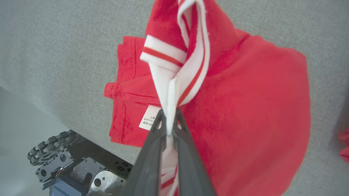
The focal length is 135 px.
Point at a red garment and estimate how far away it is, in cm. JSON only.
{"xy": [245, 109], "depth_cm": 16.2}
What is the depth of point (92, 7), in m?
0.20
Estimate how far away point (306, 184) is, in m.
0.17
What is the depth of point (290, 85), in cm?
15.9
